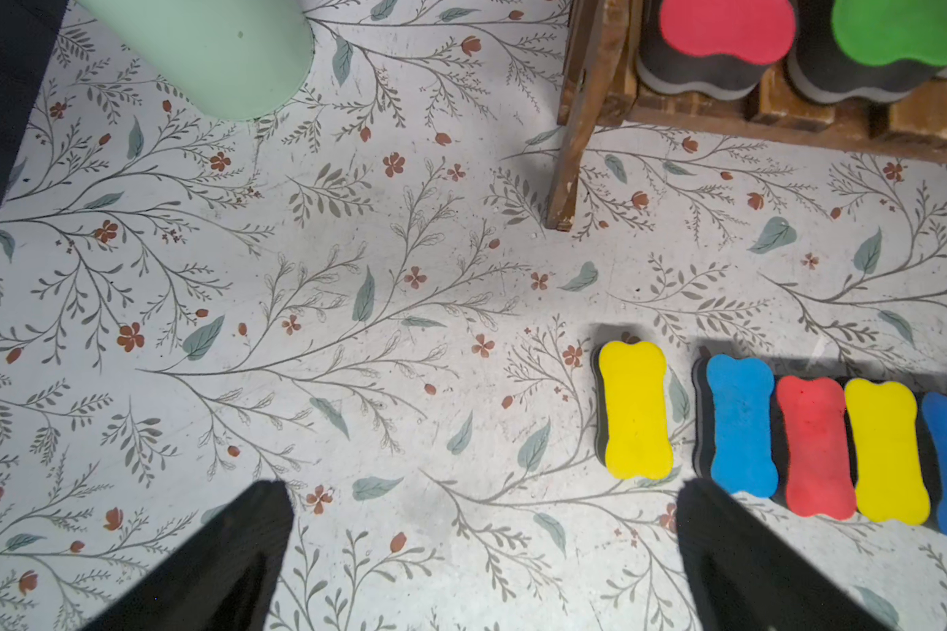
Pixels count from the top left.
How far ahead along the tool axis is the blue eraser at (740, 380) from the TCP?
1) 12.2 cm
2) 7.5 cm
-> 1
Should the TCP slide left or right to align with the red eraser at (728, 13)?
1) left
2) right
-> 2
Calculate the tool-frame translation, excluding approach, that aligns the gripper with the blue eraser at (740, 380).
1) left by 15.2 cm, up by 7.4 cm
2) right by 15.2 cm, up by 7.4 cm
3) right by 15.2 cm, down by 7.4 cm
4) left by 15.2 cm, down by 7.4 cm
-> 3
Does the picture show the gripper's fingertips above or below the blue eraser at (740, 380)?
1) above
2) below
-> 2
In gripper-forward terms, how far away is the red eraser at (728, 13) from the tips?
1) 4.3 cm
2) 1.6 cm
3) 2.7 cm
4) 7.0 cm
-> 4
